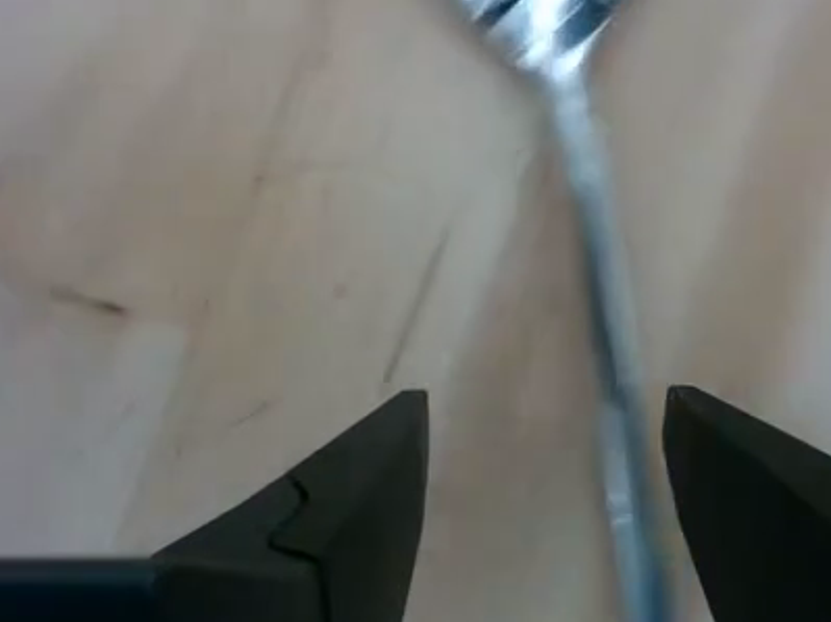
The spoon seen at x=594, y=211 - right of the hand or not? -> Yes
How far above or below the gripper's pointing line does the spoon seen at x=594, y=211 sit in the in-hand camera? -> Up 0.026 m
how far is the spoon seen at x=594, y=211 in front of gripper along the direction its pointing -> 0.033 m
